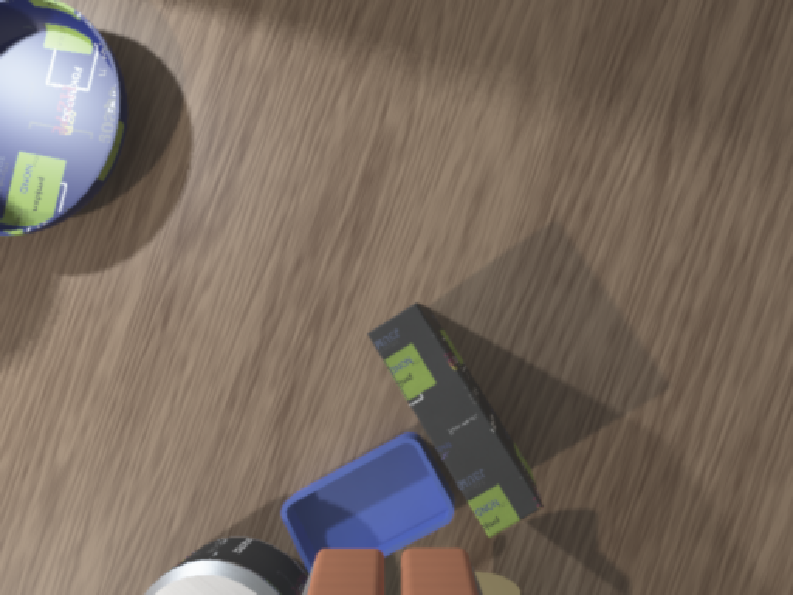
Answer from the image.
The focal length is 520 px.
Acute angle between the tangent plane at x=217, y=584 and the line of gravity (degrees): 89 degrees
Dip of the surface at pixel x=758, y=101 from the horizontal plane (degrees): 0 degrees
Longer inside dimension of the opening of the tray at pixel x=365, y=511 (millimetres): 70 mm
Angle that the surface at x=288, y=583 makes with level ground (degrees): 90 degrees
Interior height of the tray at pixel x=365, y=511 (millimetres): 10 mm
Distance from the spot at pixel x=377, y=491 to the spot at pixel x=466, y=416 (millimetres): 80 mm
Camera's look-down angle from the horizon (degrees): 80 degrees
